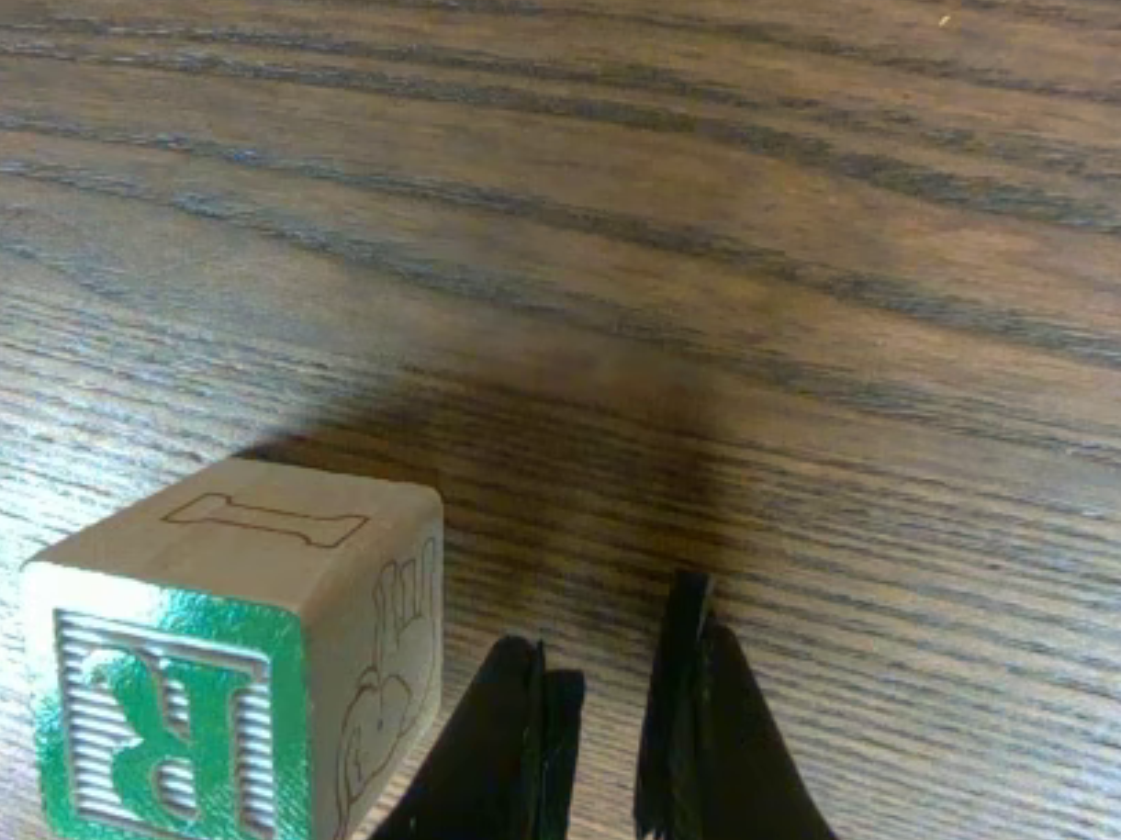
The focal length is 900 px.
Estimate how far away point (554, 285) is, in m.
0.094
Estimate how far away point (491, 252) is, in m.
0.096
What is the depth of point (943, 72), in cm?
8.1
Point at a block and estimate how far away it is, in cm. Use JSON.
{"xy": [238, 607], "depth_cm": 7.5}
